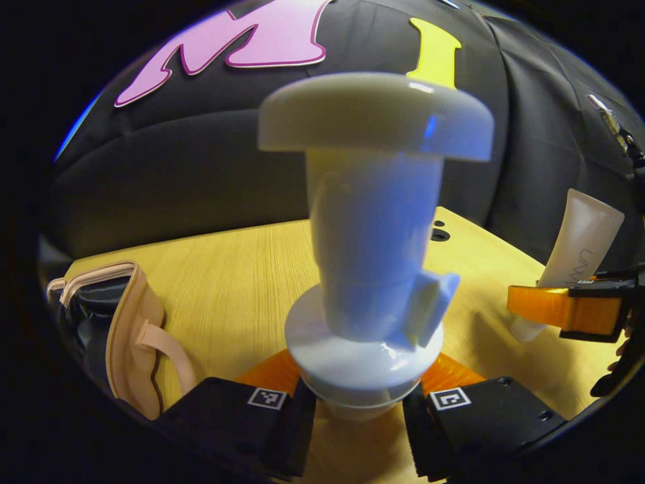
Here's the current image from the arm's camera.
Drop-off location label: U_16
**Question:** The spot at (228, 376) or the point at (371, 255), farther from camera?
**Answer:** spot at (228, 376)

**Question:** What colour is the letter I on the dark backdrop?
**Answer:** Yellow

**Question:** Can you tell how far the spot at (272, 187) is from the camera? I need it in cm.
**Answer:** 35.6

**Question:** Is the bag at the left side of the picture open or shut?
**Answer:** Open

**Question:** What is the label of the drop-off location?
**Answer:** The drop-off location is labelled U_16.

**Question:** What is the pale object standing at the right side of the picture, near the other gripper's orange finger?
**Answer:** It is a squeeze tube.

